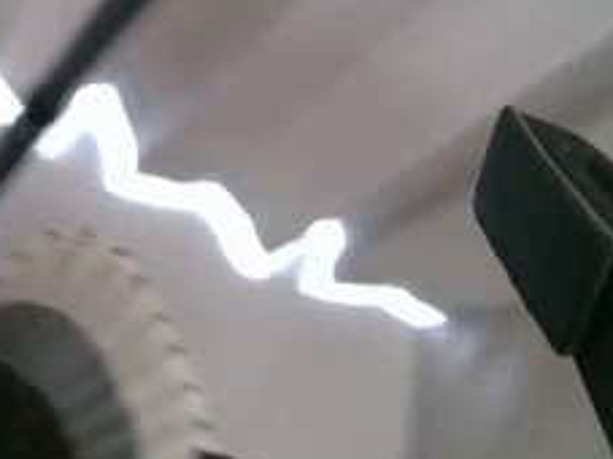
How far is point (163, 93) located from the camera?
47.43 inches

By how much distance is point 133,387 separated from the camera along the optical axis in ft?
2.879

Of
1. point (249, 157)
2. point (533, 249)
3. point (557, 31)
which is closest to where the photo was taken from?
point (533, 249)

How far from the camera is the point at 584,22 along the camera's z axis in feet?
3.109

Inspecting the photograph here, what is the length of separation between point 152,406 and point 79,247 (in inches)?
6.79

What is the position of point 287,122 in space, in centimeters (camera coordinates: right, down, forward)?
(-2.8, -14.2, 119.0)

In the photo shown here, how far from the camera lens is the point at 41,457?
1.017 meters

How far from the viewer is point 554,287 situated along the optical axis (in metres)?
0.215

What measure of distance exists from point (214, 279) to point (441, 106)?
1.548ft

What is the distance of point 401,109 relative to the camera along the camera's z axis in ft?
3.674

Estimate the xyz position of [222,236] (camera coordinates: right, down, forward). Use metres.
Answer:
(-0.136, 0.011, 1.414)

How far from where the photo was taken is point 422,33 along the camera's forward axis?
1.011 metres

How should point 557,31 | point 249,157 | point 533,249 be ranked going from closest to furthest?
point 533,249 → point 557,31 → point 249,157

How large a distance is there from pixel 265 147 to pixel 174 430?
52.0 cm

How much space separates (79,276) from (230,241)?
579mm

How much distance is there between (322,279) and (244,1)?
1.937ft

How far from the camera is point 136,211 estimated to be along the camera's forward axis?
4.357 feet

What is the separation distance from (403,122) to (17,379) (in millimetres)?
563

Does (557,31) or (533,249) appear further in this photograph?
(557,31)

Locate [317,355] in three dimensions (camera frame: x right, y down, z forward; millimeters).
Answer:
(9, 198, 1462)

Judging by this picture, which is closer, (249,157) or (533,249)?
(533,249)

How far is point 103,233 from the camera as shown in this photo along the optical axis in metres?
1.288
